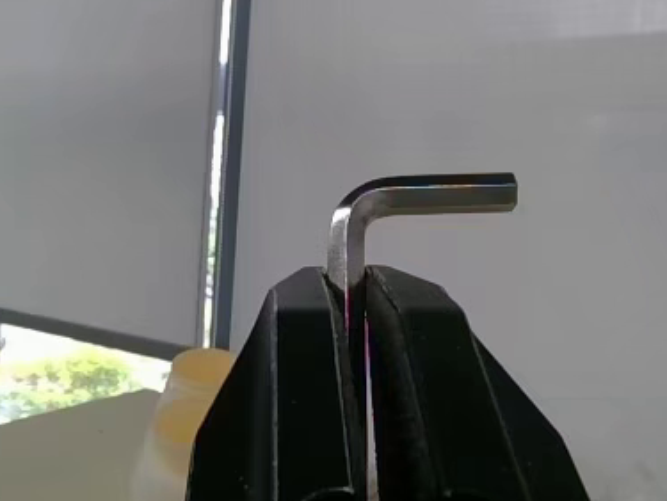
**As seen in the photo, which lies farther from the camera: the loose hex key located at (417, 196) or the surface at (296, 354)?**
the loose hex key located at (417, 196)

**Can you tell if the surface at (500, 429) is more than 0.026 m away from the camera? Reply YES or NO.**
YES

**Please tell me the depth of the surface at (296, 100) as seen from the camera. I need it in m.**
0.831 m

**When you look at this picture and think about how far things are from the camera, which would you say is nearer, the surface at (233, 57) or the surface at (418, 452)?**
the surface at (418, 452)

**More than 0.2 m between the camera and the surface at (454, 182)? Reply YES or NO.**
NO

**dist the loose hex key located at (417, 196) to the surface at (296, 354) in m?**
0.040 m

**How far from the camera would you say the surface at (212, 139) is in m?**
0.883 m

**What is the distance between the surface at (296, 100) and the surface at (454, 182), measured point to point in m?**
0.750 m

